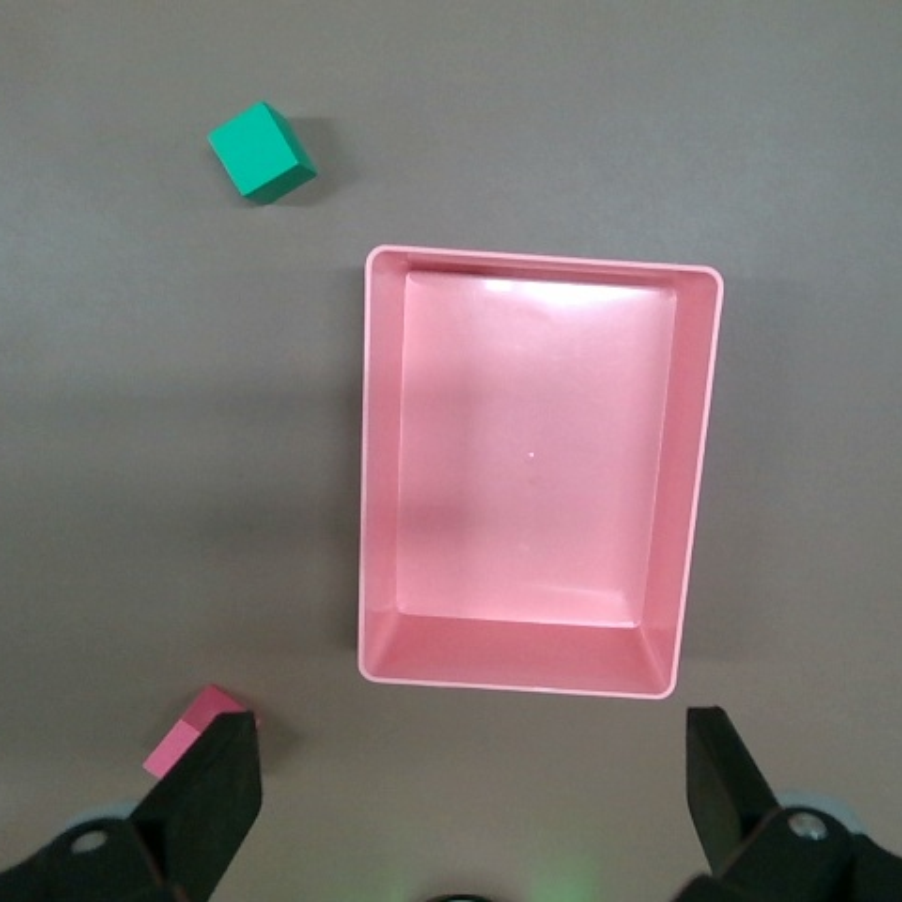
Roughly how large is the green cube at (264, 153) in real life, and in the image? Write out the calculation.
Real span ≈ 5.4 cm
Opposite edges: (230, 174), (294, 135)
Apparent span = sqrt((294 - 230)^2 + (174 - 135)^2) = 75 px
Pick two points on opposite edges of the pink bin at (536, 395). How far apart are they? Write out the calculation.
Real span ≈ 24.6 cm
Opposite edges: (363, 462), (698, 485)
Apparent span = sqrt((698 - 363)^2 + (485 - 462)^2) = 336 px
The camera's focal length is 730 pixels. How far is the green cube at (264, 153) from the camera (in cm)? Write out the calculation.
Distance from the camera = focal length * real span / apparent span = 730 * 5.4 / 75 = 52.6 cm
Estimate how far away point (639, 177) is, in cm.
56.5
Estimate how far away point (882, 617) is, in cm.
64.1
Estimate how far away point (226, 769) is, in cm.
13.2
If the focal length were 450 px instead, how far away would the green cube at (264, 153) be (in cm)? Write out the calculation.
Distance from the camera = focal length * real span / apparent span = 450 * 5.4 / 75 = 32.4 cm
